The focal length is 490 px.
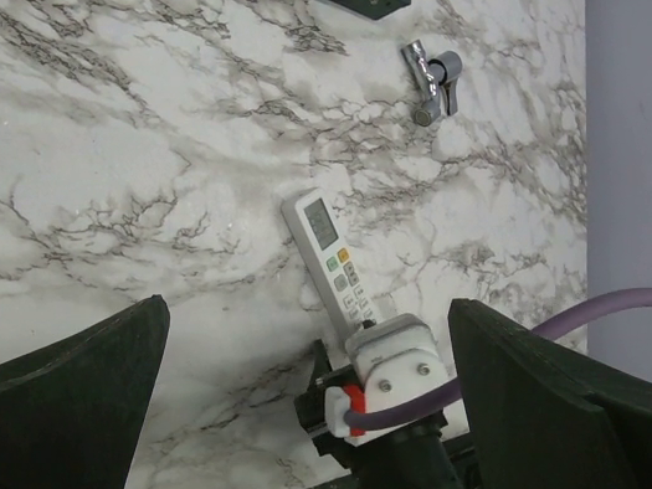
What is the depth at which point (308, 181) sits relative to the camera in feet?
1.33

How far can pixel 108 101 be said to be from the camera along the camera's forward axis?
30.2 centimetres

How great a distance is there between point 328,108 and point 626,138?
24.15 inches

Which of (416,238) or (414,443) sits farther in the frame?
(416,238)

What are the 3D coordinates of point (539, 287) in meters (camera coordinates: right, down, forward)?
(0.300, 0.060, 0.675)

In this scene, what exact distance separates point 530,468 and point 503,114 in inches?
23.57

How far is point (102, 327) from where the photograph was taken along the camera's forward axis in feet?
0.39

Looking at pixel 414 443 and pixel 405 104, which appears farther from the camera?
pixel 405 104

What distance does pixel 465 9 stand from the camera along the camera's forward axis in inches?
22.49

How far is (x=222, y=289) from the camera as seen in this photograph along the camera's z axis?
0.35m

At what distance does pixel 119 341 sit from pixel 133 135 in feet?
0.74

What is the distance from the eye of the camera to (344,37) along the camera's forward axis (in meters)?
0.44

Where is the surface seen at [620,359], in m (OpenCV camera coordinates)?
(0.480, 0.187, 0.777)

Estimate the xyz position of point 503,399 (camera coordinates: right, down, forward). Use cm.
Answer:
(4.1, 3.6, 11.2)

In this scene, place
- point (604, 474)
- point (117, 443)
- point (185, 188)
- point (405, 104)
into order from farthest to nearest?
point (405, 104), point (185, 188), point (117, 443), point (604, 474)

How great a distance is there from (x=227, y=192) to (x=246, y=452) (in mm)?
192

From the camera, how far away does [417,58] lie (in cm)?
48.3

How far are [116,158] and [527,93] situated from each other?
0.57 metres

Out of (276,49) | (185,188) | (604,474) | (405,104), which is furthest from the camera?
(405,104)

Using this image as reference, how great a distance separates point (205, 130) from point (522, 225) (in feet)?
1.52

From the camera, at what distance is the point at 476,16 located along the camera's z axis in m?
0.59

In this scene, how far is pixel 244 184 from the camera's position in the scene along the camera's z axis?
1.194 feet

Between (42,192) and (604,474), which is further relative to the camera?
(42,192)
